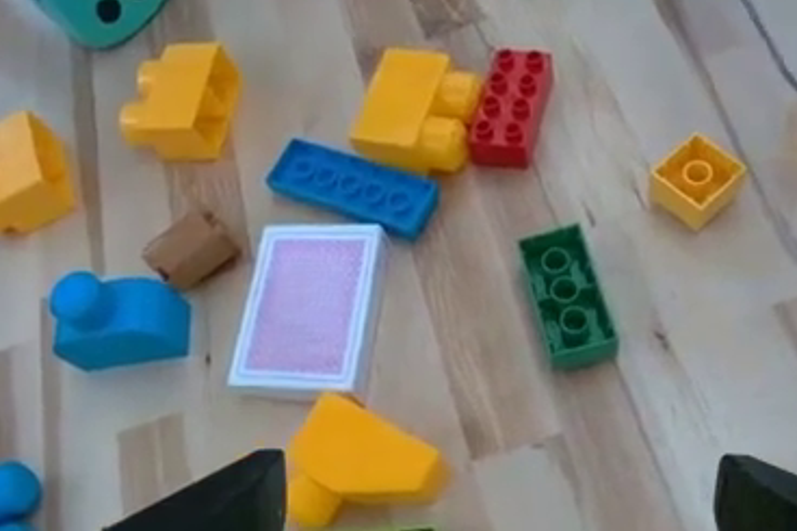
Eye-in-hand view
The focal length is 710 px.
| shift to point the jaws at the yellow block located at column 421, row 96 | left by 2.1 cm, up by 5.5 cm |
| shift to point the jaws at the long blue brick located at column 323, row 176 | left by 7.6 cm, up by 1.3 cm |
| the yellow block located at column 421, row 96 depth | 37.6 cm |
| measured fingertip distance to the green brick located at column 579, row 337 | 22.0 cm |
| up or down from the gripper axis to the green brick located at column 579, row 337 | down |
